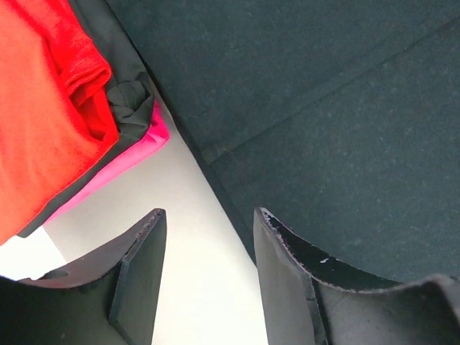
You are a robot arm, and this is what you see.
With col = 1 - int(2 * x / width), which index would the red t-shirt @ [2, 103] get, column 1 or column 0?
Column 1
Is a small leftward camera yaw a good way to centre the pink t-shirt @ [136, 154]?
Yes
